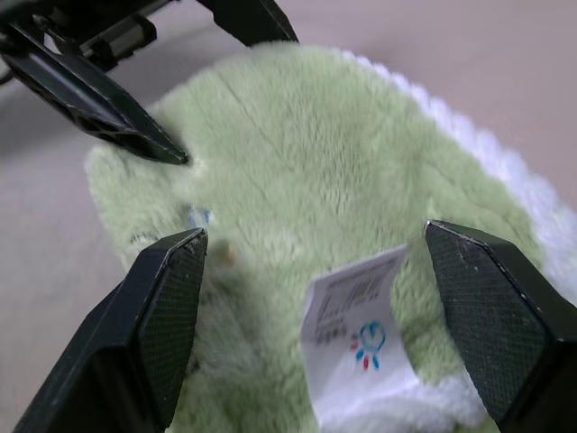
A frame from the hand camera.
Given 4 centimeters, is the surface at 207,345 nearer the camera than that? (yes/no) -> No.
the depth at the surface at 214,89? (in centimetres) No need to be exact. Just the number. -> 13
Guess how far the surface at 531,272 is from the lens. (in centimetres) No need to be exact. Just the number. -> 7
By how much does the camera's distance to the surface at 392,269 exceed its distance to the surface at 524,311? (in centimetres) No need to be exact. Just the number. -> 3
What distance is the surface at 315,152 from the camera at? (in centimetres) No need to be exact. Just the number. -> 11
